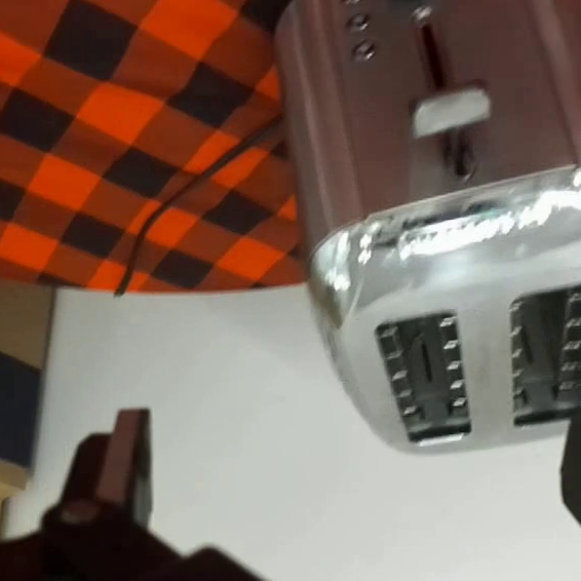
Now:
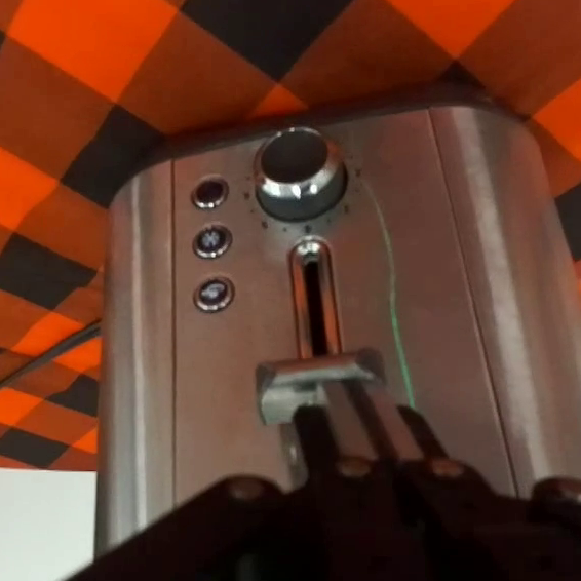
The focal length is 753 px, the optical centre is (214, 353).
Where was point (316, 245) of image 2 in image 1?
[427, 12]
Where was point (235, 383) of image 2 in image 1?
[387, 95]
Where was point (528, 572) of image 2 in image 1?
on the gripper
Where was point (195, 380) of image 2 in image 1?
[360, 99]
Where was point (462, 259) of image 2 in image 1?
[524, 3]
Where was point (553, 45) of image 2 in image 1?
out of view
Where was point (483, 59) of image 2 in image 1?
out of view
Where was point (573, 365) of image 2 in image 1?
out of view
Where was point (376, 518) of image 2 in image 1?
on the gripper
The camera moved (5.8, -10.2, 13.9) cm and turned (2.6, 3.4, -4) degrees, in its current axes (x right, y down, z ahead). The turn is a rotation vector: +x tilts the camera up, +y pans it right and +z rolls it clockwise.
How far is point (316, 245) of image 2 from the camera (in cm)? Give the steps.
In image 1: (427, 12)
Lens distortion: small
Corrected for the turn = (427, 12) rotated by (-2.6, -3.4, 4) degrees = (397, 71)
Disparity in y = 71 − 245 = -174 px
Pixels from centre = 71 − 353 = -282 px
Depth = (focal length × move down − pixels from centre × move ahead) / disparity = (753 × (-10.2) − (-282) × 13.9) / (-174) = (-7680.6 − (-3919.8)) / (-174) = -3760.8 / (-174) = 21.6 cm
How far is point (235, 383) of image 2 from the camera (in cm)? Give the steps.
In image 1: (387, 95)
Lens distortion: small
Corrected for the turn = (387, 95) rotated by (-2.6, -3.4, 4) degrees = (354, 146)
Disparity in y = 146 − 383 = -237 px
Pixels from centre = 146 − 353 = -207 px
Depth = (focal length × move down − pixels from centre × move ahead) / disparity = (753 × (-10.2) − (-207) × 13.9) / (-237) = (-7680.6 − (-2877.3)) / (-237) = -4803.3 / (-237) = 20.3 cm
